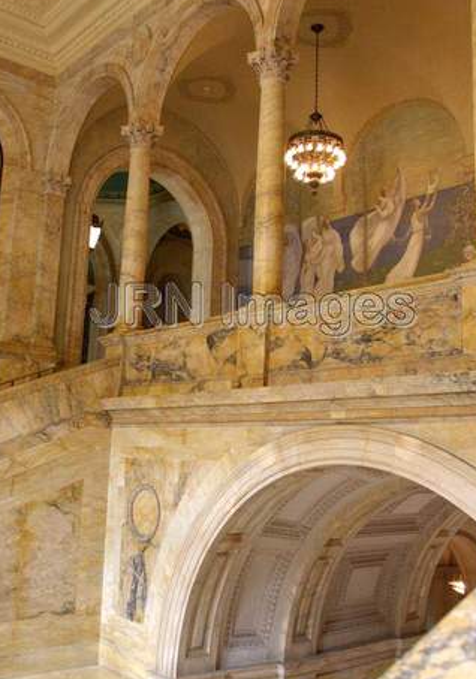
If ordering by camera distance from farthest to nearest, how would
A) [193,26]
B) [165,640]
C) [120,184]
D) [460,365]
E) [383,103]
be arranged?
1. [120,184]
2. [383,103]
3. [193,26]
4. [165,640]
5. [460,365]

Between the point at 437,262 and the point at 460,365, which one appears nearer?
the point at 460,365

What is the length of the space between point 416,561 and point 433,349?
4909 mm

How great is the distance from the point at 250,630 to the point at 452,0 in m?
8.54

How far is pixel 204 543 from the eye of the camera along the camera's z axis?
757 cm

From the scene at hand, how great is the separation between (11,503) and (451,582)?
7.91 metres

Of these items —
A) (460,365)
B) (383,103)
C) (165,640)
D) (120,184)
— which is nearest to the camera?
(460,365)

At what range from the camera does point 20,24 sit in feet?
39.2

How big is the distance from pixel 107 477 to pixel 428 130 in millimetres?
6951

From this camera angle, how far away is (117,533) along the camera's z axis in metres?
8.69

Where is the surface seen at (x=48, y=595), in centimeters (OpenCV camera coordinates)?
(-201, 273, 843)

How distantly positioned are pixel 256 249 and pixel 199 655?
13.5 feet

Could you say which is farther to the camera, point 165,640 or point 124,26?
point 124,26

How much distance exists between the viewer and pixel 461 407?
5323 mm

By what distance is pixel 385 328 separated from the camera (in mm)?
6115

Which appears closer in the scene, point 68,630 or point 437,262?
point 68,630

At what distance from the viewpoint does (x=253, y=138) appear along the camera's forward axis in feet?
46.5

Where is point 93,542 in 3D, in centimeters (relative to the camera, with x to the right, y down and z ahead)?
(-160, 225, 877)

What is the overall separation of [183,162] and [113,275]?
5.64m

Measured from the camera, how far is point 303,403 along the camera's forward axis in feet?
21.2

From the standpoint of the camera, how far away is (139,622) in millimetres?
8178

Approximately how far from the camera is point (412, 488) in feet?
26.7

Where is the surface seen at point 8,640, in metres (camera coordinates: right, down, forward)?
(-2.35, 3.08, 8.12)
